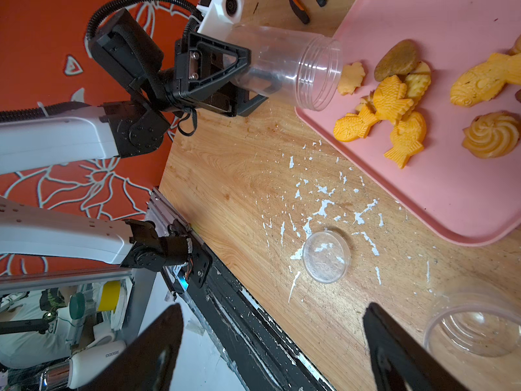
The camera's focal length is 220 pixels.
<question>For lining up with the pink tray located at (472, 197), which lateral direction is correct for the gripper? Format: JSON</question>
<answer>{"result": "right"}</answer>
<question>As seen in the frame, should the pink tray located at (472, 197) be carried up or down to reach the tan round cookie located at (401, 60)? Format: JSON</question>
<answer>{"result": "up"}</answer>
<question>In this image, should the gripper shift left or right to narrow the gap between itself and the tan round cookie? Format: JSON</question>
<answer>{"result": "right"}</answer>
